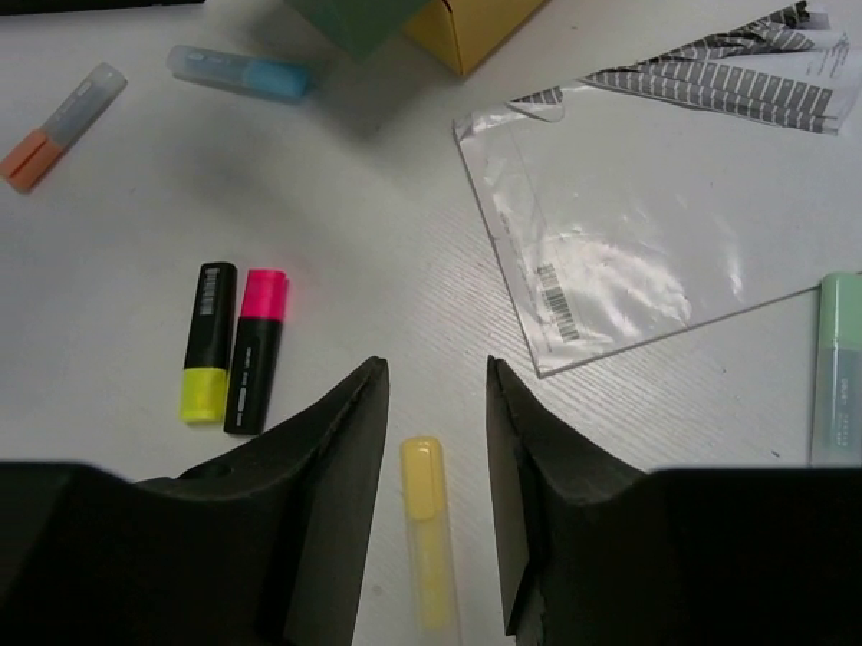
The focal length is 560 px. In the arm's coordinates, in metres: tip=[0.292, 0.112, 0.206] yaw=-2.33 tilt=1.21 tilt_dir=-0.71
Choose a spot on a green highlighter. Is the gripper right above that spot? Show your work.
Green highlighter: at (842, 365)
Going straight down, the gripper lands at: (489, 441)
Offset right in the image ~ 0.194 m
Offset up in the image ~ 0.037 m
Image right, in the arm's axes = (cos(yaw), sin(yaw)) = (cos(-2.33), sin(-2.33)) = (-0.688, -0.725)
Image up, in the arm's axes = (-sin(yaw), cos(yaw)) = (0.725, -0.688)
Move = offset right * image right + offset up * image up = 0.194 * (-0.688, -0.725) + 0.037 * (0.725, -0.688) = (-0.107, -0.166) m
Goal = tip + move = (0.292, 0.112) + (-0.107, -0.166) = (0.185, -0.054) m
Length of the move = sqrt((-0.107)**2 + (-0.166)**2) = 0.197 m
Lined up (within 0.02 m)? 0.197 >= 0.02, so no
